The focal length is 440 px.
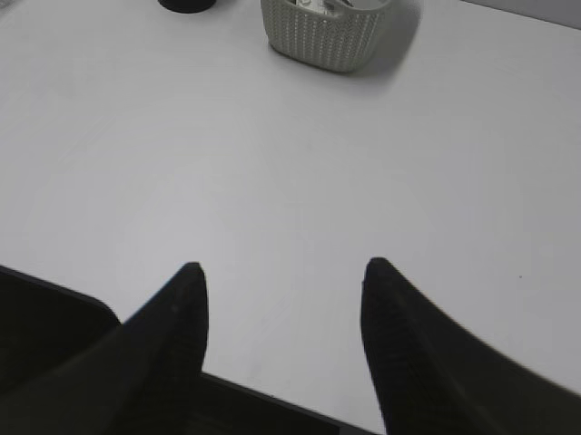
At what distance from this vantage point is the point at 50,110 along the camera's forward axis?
449 mm

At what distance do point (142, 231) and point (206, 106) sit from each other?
160 millimetres

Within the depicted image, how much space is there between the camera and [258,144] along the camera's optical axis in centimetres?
44.4

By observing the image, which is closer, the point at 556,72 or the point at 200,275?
the point at 200,275

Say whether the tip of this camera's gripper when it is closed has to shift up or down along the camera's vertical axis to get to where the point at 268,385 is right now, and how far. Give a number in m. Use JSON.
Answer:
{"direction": "down", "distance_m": 0.105}

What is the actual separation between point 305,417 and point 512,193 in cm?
28.4

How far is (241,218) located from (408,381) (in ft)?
1.029

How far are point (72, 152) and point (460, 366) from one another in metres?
0.425

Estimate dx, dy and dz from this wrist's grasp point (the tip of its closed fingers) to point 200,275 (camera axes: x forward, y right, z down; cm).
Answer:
(-1.3, -2.1, -0.7)

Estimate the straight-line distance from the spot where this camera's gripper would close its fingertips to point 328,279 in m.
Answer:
0.248

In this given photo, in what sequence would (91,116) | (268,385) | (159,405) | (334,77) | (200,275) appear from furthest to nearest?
(334,77) > (91,116) > (268,385) > (200,275) > (159,405)

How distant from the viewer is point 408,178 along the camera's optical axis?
43.3 centimetres

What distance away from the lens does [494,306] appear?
1.189 ft

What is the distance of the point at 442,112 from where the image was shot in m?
0.490

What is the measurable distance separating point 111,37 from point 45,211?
241 mm

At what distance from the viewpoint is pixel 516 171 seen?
1.471ft

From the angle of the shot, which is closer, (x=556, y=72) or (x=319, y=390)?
(x=319, y=390)

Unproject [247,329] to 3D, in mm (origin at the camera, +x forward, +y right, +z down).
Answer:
(336, -34, 97)

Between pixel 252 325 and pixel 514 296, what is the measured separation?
0.215m

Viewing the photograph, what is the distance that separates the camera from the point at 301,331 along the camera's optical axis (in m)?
0.339

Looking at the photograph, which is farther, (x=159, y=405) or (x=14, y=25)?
(x=14, y=25)

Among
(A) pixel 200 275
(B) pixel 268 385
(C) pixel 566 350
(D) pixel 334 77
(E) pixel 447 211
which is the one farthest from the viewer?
(D) pixel 334 77

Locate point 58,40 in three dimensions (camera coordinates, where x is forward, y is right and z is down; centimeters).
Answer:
(51.0, -26.5, -18.3)

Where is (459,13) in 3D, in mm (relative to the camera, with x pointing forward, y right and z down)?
(599, 223, -251)

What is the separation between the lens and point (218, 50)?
20.60 inches

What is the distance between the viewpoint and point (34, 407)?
0.198 ft

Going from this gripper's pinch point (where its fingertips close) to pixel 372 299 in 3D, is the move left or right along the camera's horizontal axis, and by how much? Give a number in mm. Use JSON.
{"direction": "right", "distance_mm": 21}
